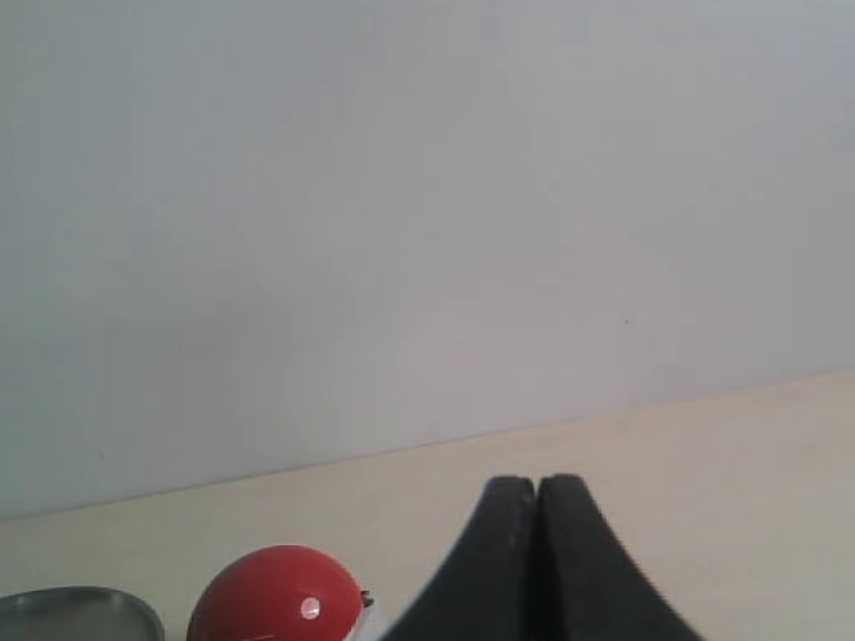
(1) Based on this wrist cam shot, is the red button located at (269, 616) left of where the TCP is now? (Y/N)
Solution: Y
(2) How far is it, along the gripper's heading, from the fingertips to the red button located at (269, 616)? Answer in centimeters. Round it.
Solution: Roughly 24 centimeters ahead of the tips.
